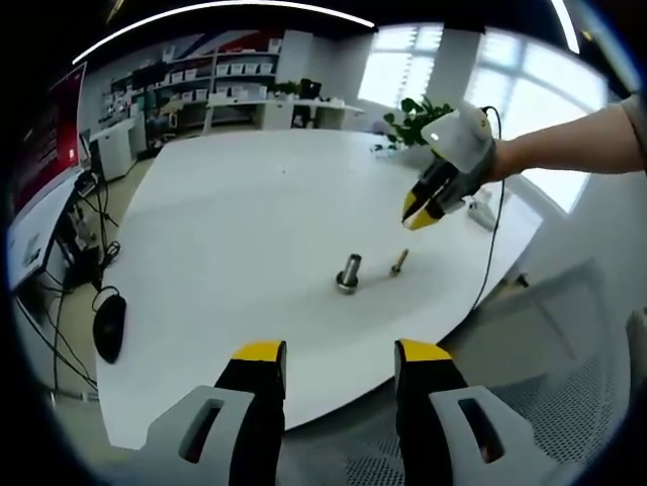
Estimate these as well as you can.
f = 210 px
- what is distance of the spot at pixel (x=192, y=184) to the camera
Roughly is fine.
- about 48cm
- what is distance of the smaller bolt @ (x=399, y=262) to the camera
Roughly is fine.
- about 38cm
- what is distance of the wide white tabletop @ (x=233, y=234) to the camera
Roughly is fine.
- about 38cm
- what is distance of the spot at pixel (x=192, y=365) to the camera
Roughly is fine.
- about 19cm
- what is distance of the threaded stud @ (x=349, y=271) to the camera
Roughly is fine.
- about 31cm
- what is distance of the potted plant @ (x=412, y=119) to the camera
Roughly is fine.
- about 85cm
